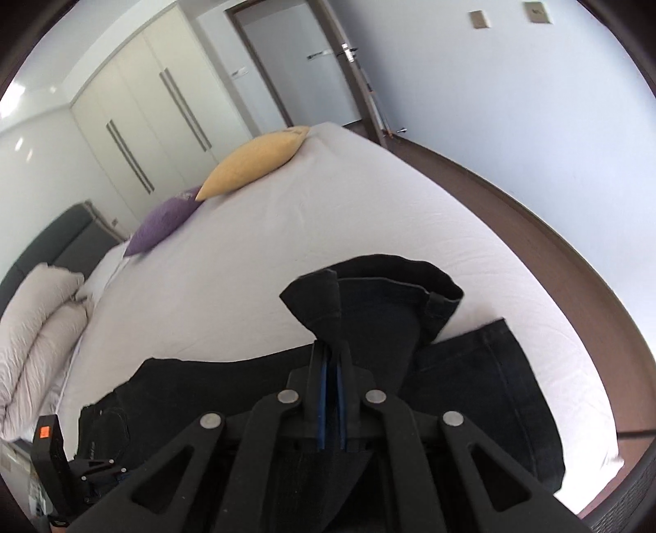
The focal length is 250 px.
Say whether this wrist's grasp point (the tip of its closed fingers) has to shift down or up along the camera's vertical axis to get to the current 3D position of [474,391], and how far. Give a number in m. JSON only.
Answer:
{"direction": "down", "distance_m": 0.042}

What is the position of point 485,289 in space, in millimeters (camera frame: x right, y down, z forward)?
(167, 5, 233)

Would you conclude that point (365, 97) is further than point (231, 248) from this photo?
Yes

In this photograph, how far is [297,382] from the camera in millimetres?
87

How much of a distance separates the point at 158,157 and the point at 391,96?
2187mm

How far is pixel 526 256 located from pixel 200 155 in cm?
254.9

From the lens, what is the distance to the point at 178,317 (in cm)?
44.1

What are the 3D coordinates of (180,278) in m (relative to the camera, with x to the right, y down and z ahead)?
(-0.377, -0.016, 0.556)

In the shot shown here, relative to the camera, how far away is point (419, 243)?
0.319 m

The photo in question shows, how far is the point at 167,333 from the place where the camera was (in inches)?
16.56

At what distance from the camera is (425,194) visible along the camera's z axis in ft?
1.260

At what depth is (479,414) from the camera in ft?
0.457

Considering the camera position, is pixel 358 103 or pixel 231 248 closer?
pixel 231 248

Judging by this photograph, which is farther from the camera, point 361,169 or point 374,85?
point 374,85

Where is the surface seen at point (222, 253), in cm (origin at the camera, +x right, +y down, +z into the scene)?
(-24.6, -7.0, 53.9)

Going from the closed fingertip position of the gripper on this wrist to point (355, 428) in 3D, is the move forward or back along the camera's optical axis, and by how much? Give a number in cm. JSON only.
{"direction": "back", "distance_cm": 6.4}

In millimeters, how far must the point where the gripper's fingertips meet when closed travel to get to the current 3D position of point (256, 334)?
225

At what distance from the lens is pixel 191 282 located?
1.678 ft

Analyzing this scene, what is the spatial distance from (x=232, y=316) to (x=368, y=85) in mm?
2439

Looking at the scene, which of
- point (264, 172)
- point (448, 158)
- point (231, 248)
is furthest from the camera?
point (448, 158)

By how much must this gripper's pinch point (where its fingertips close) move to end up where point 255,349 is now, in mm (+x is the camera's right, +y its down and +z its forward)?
(-98, 49, 180)

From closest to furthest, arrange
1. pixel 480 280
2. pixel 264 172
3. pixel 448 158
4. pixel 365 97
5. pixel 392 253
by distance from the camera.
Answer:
pixel 480 280 → pixel 392 253 → pixel 264 172 → pixel 448 158 → pixel 365 97

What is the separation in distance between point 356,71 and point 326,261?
2.072 meters

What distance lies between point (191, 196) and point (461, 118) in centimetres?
142.3

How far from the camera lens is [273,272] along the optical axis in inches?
15.96

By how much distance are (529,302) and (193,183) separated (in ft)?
8.534

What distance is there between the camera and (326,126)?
3.707 ft
